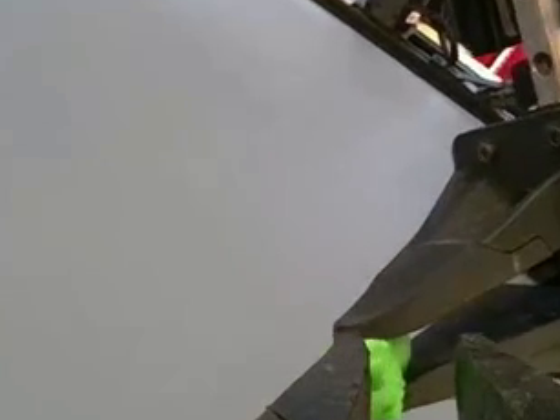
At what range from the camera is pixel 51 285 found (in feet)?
0.852

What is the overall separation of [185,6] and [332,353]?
44.3 centimetres

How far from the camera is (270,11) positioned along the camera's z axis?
556 mm

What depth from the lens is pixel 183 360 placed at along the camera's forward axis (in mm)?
261

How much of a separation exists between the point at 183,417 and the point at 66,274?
0.082 metres

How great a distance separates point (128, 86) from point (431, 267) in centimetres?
29.5

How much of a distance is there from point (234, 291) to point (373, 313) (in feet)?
0.585

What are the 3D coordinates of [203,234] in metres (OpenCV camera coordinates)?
(-0.040, 0.014, 0.320)

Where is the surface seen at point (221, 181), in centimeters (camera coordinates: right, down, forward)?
(-3.3, -1.6, 35.8)

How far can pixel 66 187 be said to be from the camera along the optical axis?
30.3 centimetres

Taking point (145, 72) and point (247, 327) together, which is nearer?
point (247, 327)

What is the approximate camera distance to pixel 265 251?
334 mm

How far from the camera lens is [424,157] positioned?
498 millimetres

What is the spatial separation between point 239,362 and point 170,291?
0.156ft

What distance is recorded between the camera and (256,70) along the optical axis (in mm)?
469

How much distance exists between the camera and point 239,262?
319 millimetres

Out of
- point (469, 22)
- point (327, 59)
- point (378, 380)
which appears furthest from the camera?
point (327, 59)

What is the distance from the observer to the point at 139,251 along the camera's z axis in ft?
0.966

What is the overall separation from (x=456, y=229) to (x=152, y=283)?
17.6 centimetres

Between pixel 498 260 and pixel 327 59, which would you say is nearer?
pixel 498 260

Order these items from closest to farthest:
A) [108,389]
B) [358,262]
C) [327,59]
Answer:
[108,389], [358,262], [327,59]

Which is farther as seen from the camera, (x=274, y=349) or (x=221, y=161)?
(x=221, y=161)

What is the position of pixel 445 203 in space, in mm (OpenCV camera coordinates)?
(46, -2, 160)
